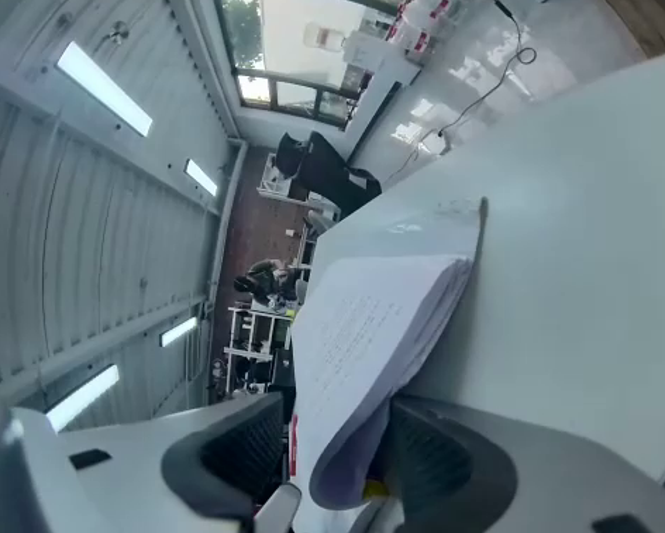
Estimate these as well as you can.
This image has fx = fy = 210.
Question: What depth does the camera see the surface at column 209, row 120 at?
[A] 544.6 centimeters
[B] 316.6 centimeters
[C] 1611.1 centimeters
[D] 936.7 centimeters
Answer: [B] 316.6 centimeters

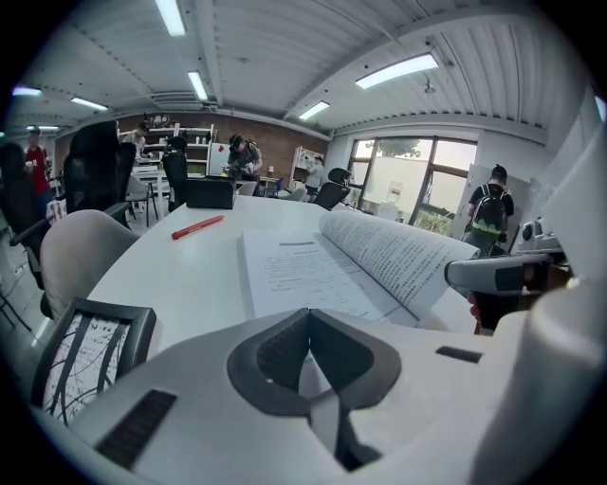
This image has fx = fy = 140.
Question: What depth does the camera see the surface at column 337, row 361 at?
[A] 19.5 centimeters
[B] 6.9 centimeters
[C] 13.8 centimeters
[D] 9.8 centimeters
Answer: [B] 6.9 centimeters

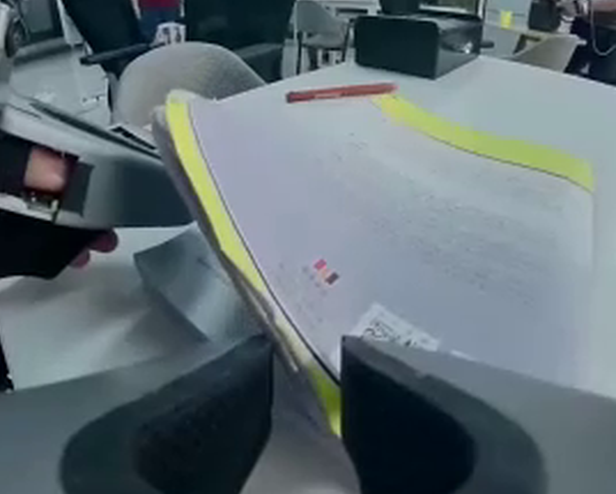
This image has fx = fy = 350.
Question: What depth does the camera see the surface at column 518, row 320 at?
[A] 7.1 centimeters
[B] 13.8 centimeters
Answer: [B] 13.8 centimeters

